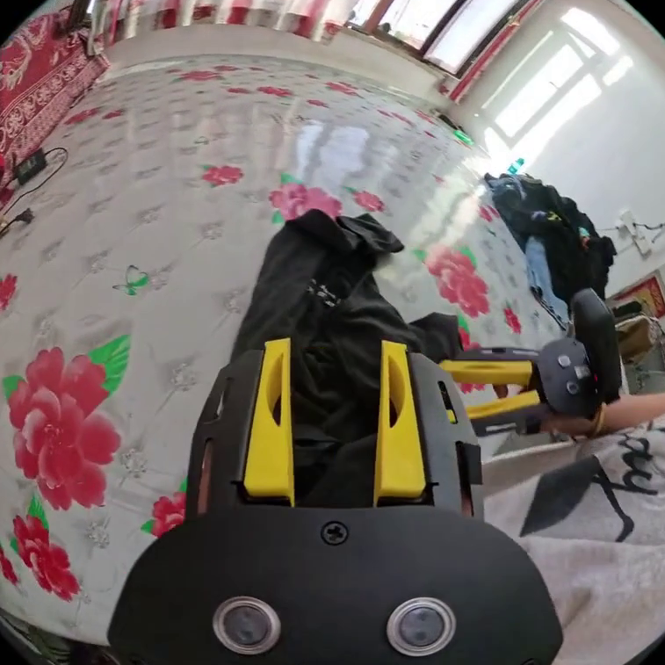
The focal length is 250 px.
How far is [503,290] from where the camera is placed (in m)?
0.62

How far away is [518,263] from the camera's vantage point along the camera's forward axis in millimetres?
778

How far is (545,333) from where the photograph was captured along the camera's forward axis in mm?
640

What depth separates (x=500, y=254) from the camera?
726 mm

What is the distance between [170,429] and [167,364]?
0.08 metres

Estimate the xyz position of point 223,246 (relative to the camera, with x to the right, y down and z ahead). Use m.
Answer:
(-0.177, -0.140, 0.365)

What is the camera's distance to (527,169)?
4.343ft

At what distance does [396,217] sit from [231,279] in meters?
0.43

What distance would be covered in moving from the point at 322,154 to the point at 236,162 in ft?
0.83

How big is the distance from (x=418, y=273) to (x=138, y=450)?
1.850 ft

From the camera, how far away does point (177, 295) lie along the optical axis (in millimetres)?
308

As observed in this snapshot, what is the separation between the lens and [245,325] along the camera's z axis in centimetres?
32.1

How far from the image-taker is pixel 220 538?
0.04 meters

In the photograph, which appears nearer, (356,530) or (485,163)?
(356,530)

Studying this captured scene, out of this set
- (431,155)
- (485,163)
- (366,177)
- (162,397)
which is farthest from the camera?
(485,163)

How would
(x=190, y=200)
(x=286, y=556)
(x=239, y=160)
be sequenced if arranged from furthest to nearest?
(x=239, y=160), (x=190, y=200), (x=286, y=556)

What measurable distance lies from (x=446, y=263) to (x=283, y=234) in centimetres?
39.4

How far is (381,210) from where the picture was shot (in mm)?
554

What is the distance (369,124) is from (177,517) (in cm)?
133.8

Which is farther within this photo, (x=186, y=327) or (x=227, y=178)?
(x=227, y=178)

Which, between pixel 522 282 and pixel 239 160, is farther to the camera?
pixel 522 282

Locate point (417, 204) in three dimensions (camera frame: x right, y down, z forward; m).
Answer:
(0.245, -0.375, 0.637)

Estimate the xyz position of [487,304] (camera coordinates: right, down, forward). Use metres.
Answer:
(0.398, -0.075, 0.554)
